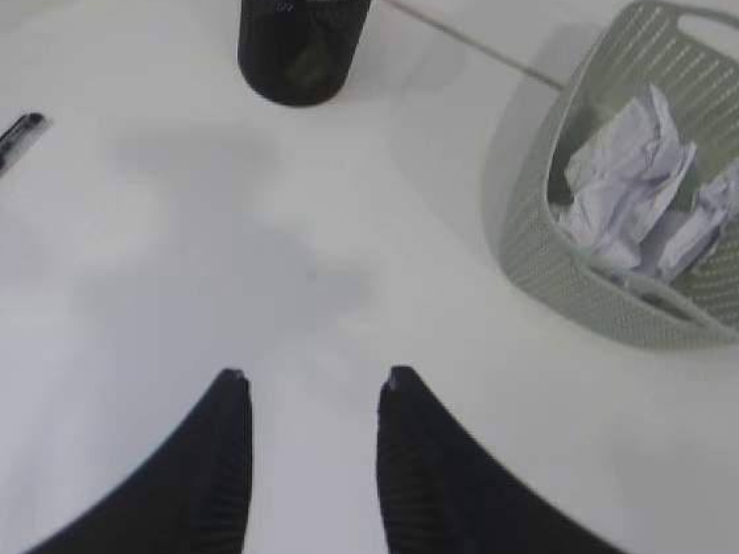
> does the basket located at (640, 311) fall within 0.5 m of gripper tips
Write 1 for yes and 0 for no.
1
> Must the jaws be moved left so they line up with the pen? Write 1 for yes and 0 for no.
1
> How deep is the pen relative to the fingertips, in the gripper's pointing direction, in m? Roughly is fine. Digits only.
0.30
